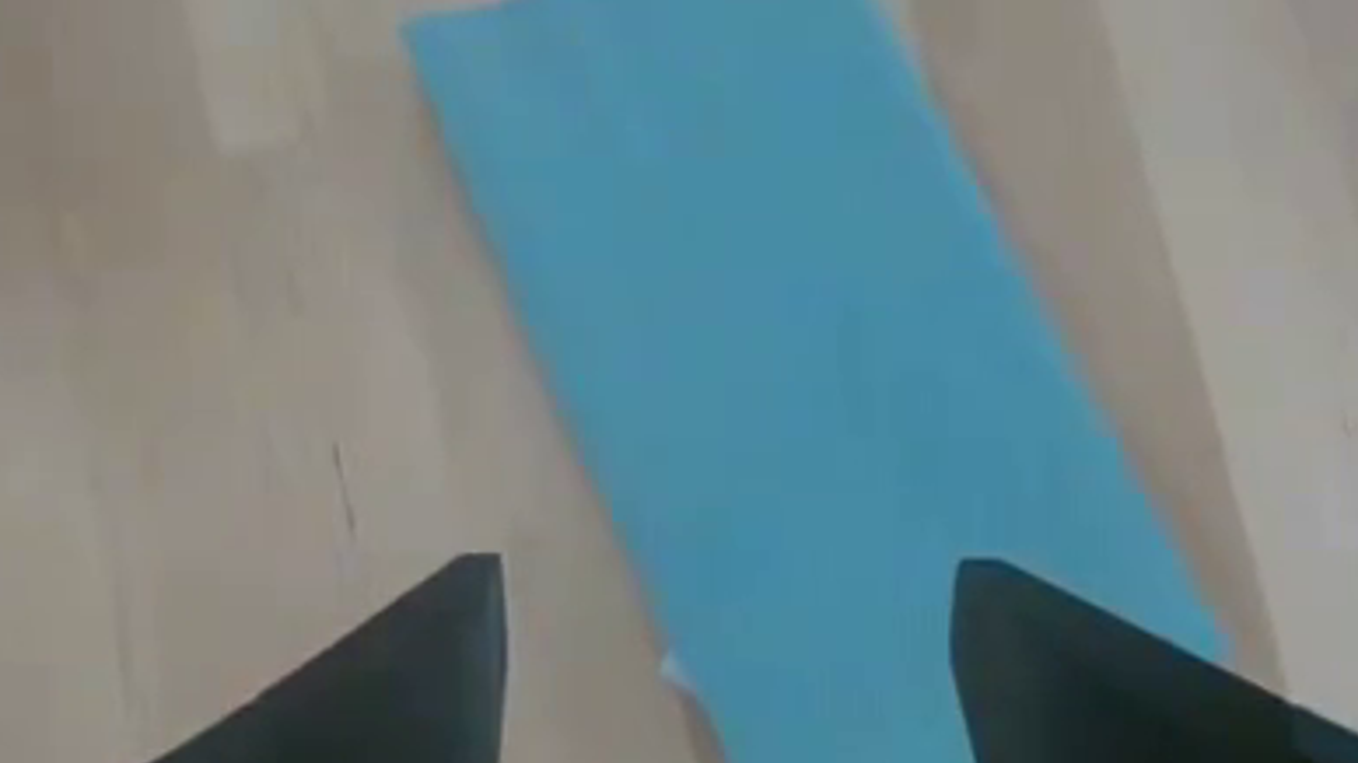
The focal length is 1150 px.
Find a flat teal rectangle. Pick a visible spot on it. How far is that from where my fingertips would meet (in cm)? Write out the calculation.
Where the fingertips would meet: at (720, 641), depth ≈ 10.9 cm
Flat teal rectangle: at (789, 348), depth ≈ 27.5 cm
Ahead = object depth − fingertip depth = 27.5 − 10.9 = 16.6 cm
Right of the fingertips ≈ 3.3 cm
Down from the fingertips ≈ -4.2 cm
Straight-line distance = √(ahead² + right² + down²) = √(16.6² + 3.3² + (-4.2)²) = 17.4 cm
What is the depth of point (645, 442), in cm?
27.0
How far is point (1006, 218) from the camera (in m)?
0.284
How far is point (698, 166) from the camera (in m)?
0.283
